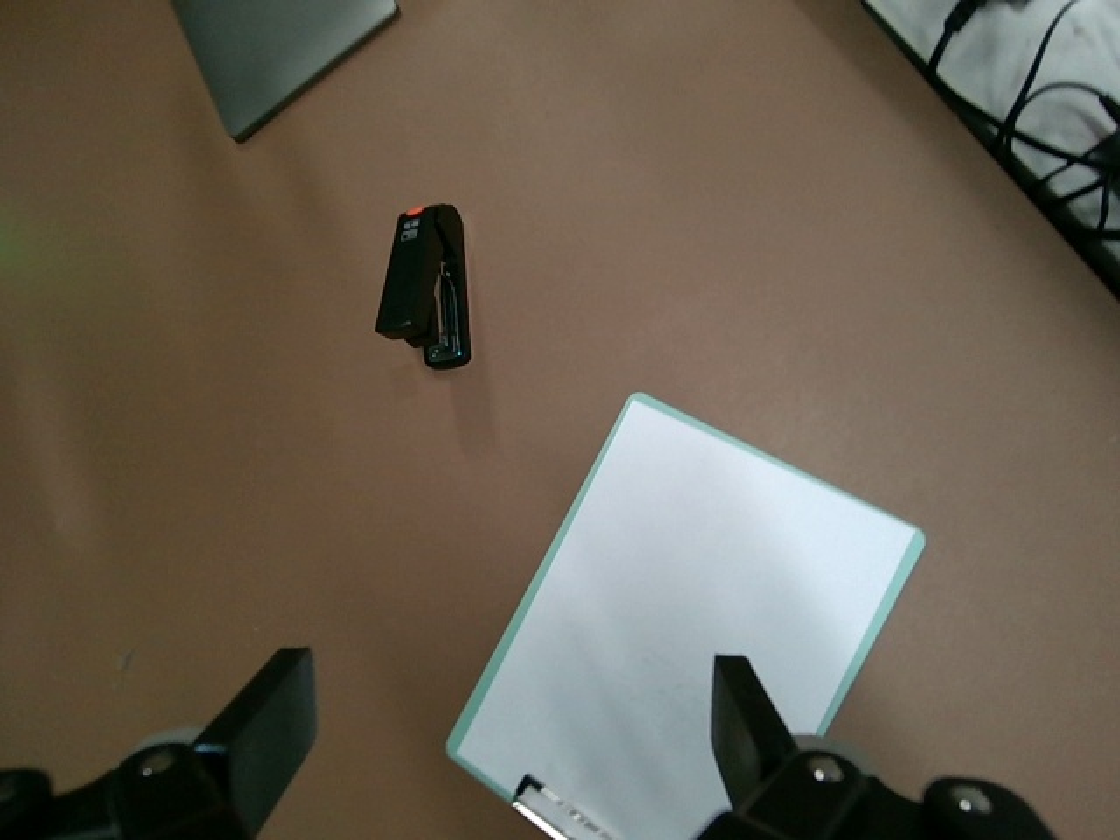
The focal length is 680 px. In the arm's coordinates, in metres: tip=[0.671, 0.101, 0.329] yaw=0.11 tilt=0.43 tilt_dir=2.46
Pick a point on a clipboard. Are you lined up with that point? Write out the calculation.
Clipboard: at (697, 550)
Going straight down, the gripper lands at: (691, 588)
Gap right in the picture ~ 0.005 m
Gap up in the picture ~ 0.027 m
Picture right, in the arm's axes = (cos(yaw), sin(yaw)) = (cos(0.11), sin(0.11)) = (0.994, 0.110)
Picture up, in the arm's axes = (-sin(yaw), cos(yaw)) = (-0.110, 0.994)
Move = gap right * picture right + gap up * picture up = 0.005 * (0.994, 0.110) + 0.027 * (-0.110, 0.994) = (0.002, 0.027) m
Goal = tip + move = (0.671, 0.101) + (0.002, 0.027) = (0.673, 0.128) m
Distance to move = sqrt(0.002**2 + 0.027**2) = 0.027 m
Lined up (within 0.02 m)? 0.027 >= 0.02, so no
